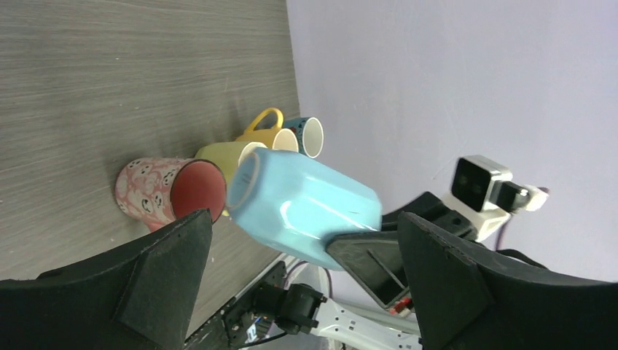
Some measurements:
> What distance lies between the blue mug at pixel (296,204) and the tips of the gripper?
around 71 millimeters
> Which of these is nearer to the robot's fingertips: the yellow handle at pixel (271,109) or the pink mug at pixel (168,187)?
the pink mug
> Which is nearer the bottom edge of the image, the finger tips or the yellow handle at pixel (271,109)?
the finger tips
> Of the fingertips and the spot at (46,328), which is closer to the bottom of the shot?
the spot at (46,328)
